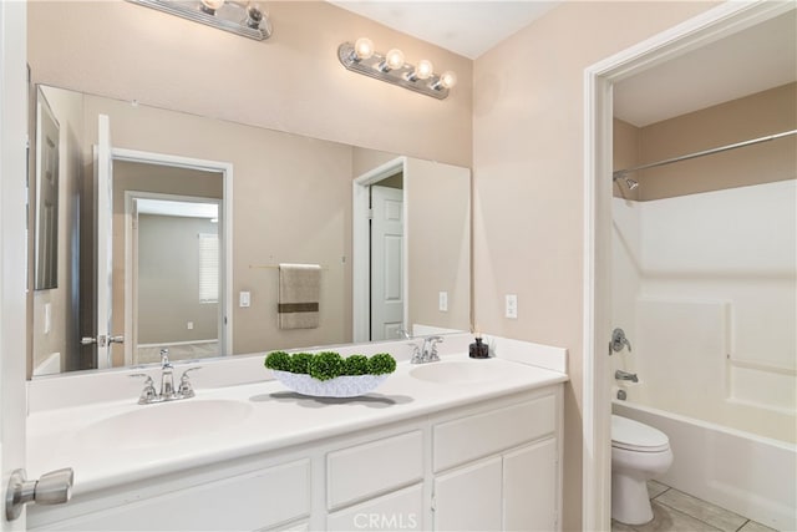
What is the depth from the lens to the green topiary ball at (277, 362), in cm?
136.1
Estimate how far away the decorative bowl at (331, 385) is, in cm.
132.3
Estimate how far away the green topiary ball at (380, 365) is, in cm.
134.4
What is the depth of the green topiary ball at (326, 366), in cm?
131.3
